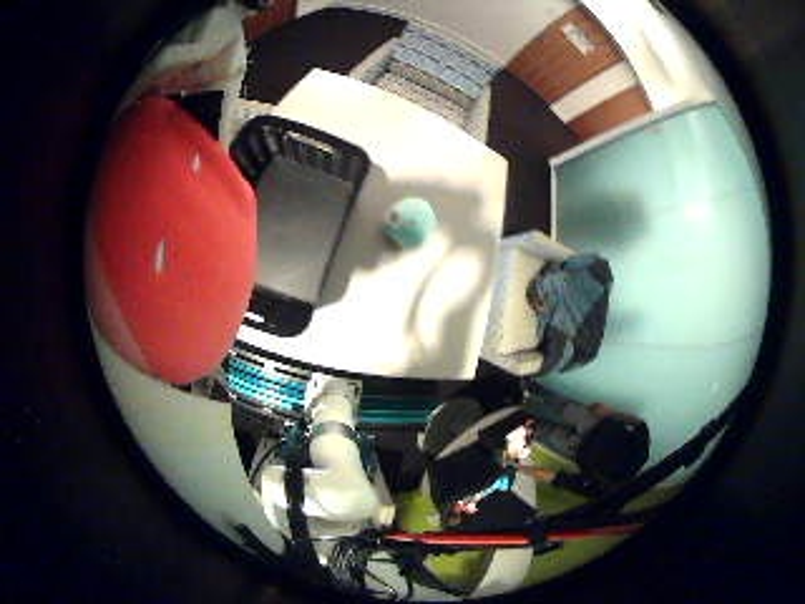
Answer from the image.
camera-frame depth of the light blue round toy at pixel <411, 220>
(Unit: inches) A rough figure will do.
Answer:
It's about 15 in away.
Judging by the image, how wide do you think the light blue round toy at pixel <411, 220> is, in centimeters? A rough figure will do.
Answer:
The light blue round toy at pixel <411, 220>: about 10 cm.
